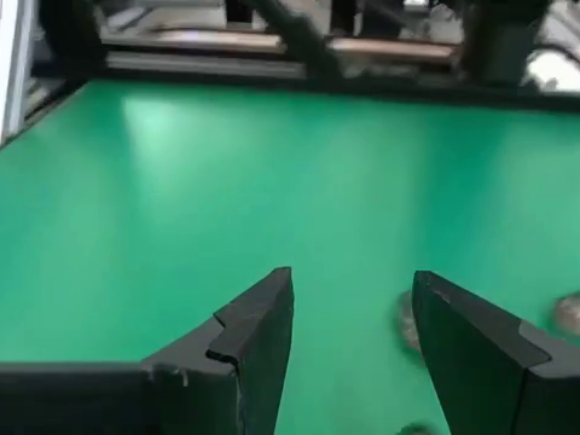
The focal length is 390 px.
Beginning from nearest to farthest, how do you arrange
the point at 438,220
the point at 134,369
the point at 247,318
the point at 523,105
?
1. the point at 134,369
2. the point at 247,318
3. the point at 438,220
4. the point at 523,105

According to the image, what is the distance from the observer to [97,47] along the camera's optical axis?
349 millimetres

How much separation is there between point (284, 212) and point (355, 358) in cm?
9.7

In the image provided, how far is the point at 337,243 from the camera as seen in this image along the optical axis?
8.25 inches

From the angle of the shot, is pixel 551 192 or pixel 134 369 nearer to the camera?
pixel 134 369

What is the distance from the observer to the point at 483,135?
28.3 centimetres

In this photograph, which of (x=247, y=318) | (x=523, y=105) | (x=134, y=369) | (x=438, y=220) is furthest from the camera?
(x=523, y=105)

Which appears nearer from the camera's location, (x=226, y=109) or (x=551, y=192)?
(x=551, y=192)

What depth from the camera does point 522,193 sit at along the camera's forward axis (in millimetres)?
233

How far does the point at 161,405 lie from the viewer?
0.126 feet

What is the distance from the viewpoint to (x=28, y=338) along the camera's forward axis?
178 millimetres

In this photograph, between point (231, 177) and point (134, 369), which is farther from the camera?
point (231, 177)

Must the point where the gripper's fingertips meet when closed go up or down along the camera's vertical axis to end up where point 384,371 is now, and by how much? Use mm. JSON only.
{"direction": "down", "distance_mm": 44}

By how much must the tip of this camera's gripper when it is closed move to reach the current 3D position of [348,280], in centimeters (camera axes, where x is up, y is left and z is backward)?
(-1.2, -1.1, -8.3)

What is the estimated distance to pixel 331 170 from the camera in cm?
25.6

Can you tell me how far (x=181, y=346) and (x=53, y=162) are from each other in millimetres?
261

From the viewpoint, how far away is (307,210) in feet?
0.754

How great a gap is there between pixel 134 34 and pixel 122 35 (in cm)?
1.2

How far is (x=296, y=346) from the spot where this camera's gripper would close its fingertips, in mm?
71

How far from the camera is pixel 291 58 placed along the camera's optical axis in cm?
34.4

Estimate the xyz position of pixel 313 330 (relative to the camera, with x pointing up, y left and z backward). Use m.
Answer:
(-0.050, -0.011, -0.172)

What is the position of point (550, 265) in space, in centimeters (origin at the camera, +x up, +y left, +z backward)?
(-2.5, -13.5, -19.2)

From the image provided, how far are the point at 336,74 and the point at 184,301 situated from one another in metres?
0.224

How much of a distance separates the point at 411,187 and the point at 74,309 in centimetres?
19.5

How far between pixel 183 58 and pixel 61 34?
0.318 feet

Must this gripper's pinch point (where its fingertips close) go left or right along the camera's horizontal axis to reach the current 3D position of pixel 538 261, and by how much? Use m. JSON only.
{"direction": "right", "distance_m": 0.112}

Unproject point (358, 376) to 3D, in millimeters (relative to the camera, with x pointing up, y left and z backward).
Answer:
(-64, -28, -156)
